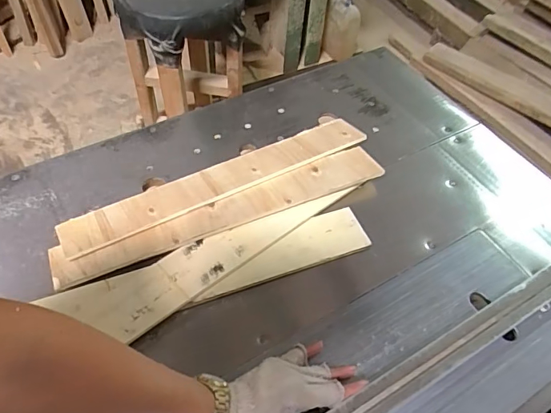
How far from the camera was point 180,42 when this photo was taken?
1.130m

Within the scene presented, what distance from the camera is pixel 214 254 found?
63.8 cm

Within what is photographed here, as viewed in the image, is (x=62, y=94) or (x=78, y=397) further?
(x=62, y=94)

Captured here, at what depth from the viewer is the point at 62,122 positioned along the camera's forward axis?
171.6 centimetres

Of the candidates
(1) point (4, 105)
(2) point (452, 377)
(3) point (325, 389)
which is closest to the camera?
(3) point (325, 389)

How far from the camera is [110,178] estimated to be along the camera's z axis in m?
0.731

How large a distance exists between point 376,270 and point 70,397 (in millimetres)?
447

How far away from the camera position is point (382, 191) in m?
0.751

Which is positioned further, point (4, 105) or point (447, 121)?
point (4, 105)

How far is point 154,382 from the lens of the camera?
0.394 meters

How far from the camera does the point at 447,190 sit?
0.749 m

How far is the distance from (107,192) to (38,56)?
153.1cm

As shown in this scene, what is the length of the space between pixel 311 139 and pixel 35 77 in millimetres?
1564

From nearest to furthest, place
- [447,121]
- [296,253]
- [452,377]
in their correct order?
[452,377] → [296,253] → [447,121]

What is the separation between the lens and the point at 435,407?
54.9 cm

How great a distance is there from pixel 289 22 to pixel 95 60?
2.867 ft

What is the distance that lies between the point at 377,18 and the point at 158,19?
133.9cm

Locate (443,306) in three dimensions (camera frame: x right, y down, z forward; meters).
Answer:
(0.232, 0.138, 0.627)

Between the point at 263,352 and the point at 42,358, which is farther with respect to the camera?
the point at 263,352

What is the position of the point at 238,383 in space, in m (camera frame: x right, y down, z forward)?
(-0.043, 0.205, 0.523)

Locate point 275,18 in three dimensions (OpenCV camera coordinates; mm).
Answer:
(1, -690, 1655)

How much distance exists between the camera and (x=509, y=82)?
147.7cm

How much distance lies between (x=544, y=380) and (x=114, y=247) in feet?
1.949
